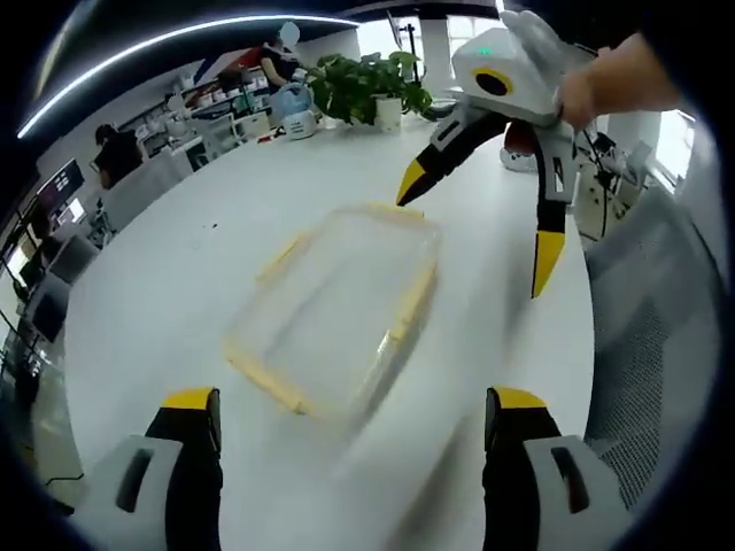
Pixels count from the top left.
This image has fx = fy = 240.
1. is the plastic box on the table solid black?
no, it's see-through
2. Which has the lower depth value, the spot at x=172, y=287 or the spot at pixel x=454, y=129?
The spot at pixel x=454, y=129.
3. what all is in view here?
A clear plastic box with clips, a white table, gripper fingers, a second gripper held by a hand, a leafy plant, a mesh chair, and people and shelves in the background.
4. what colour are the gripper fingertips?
yellow
